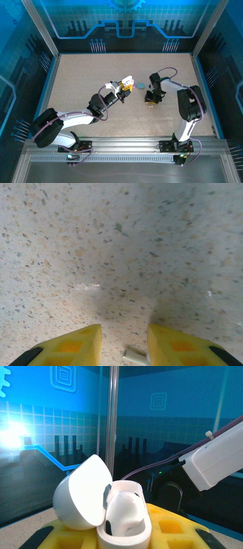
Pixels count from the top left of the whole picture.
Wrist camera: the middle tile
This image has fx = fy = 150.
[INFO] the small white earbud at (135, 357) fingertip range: 32 millimetres
